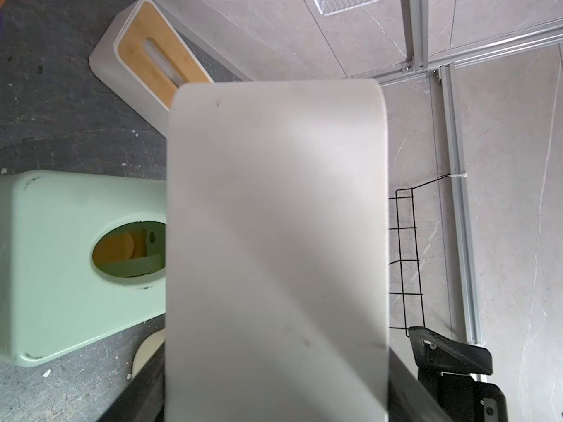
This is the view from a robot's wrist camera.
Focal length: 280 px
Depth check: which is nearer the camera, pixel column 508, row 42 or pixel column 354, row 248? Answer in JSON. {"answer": "pixel column 354, row 248"}
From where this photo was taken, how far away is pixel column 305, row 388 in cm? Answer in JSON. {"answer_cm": 7.8}
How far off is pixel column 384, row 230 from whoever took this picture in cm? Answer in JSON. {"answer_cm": 7.5}
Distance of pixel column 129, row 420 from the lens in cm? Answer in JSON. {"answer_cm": 6.9}
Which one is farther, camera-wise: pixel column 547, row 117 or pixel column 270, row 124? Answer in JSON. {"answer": "pixel column 547, row 117"}
